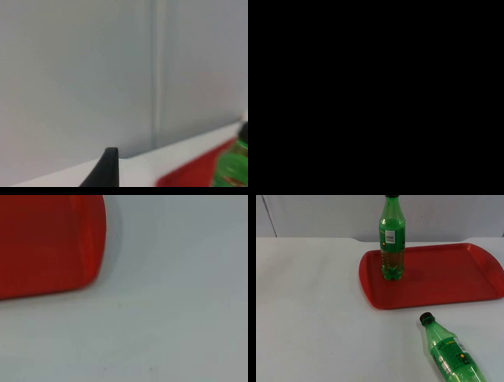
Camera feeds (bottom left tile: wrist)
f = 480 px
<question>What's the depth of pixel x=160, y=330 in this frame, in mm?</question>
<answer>The depth is 491mm.</answer>
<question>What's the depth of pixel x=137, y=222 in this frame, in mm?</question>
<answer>The depth is 609mm.</answer>
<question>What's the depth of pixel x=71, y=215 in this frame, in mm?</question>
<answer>The depth is 614mm.</answer>
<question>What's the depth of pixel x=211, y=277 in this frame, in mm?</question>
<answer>The depth is 542mm.</answer>
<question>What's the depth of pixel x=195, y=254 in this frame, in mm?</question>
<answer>The depth is 568mm.</answer>
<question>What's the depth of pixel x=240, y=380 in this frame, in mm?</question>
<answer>The depth is 450mm.</answer>
